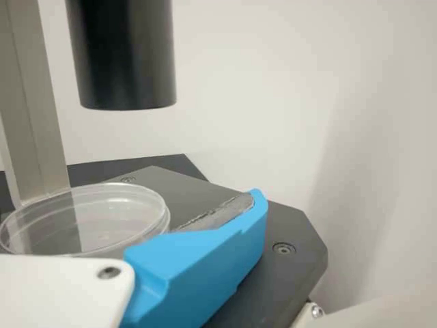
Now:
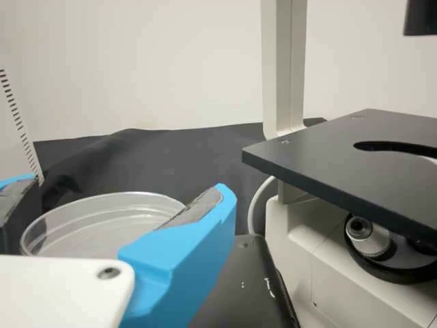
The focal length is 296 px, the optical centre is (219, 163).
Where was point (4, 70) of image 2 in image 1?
out of view
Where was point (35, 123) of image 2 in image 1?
out of view
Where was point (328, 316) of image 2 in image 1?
out of view
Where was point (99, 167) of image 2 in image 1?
out of view
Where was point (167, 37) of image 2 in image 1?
out of view
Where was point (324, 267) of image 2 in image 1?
out of view
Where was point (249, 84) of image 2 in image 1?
hidden
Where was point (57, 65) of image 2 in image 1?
out of view
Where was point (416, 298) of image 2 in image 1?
out of view
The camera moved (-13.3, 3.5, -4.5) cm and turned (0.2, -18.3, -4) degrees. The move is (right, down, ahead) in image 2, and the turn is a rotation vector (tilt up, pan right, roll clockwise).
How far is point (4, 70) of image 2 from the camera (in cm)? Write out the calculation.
In image 1: out of view, so can't triangulate
Depth ≈ 49.1 cm
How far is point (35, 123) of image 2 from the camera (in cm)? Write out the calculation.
In image 1: out of view, so can't triangulate
Depth ≈ 96.9 cm
